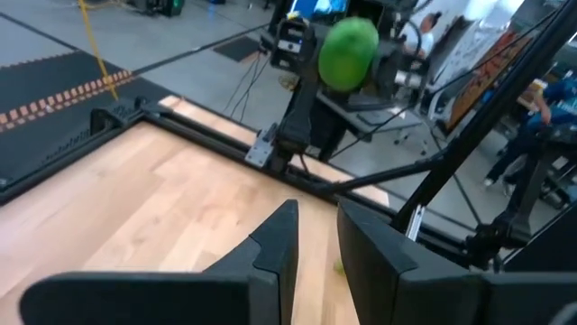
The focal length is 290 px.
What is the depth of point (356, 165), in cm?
290.0
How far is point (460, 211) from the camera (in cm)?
295.7
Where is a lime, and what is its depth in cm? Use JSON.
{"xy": [347, 52], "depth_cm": 24.2}
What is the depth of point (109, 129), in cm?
64.9
